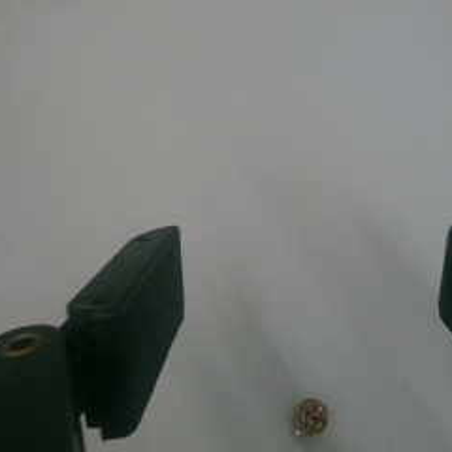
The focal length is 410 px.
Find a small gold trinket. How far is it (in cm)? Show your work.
Position in the image: (307, 417)
Opposite edges: (292, 417), (326, 417)
Apparent size = 326 - 292 = 34 px
Real size ≈ 1.3 cm
Depth = focal length · real size / apparent size = 410 · 1.3 / 34 = 15.7 cm
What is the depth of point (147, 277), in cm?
7.8
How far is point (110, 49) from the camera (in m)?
0.24
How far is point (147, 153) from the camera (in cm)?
20.6
